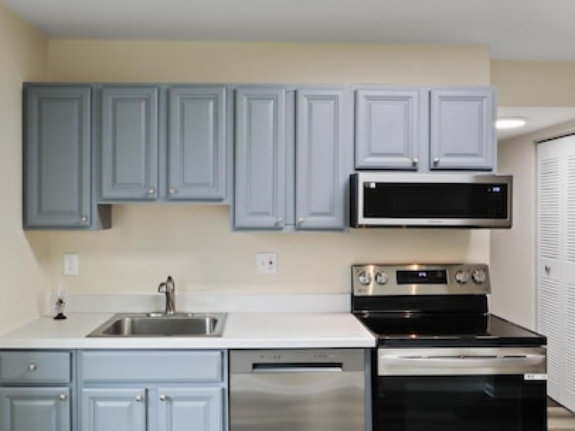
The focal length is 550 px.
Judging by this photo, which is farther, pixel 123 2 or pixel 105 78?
pixel 105 78

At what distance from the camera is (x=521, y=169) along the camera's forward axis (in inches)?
191

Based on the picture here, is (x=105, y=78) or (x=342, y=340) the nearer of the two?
(x=342, y=340)

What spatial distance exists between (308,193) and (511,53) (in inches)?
62.6

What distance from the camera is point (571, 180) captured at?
415 cm

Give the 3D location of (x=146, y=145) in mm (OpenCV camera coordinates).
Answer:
(-723, -358, 2784)

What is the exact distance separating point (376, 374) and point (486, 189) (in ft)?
3.59

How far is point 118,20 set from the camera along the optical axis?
2.73m

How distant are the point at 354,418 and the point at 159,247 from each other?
4.59 ft

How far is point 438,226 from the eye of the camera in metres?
2.83

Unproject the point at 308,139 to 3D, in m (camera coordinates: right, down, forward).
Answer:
(0.10, -0.39, 2.87)

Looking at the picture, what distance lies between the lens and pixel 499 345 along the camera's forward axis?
8.30 ft

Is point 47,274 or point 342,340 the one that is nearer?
point 342,340

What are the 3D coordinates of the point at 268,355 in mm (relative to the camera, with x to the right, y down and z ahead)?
(-89, 631, 2493)

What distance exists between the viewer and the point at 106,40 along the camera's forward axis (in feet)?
10.0

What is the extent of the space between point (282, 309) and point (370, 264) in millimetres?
558

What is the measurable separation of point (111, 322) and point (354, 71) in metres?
1.91

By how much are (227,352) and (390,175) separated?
117 cm

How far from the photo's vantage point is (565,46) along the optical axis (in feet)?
10.8

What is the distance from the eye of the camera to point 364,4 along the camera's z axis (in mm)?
2563

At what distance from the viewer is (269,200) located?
286cm
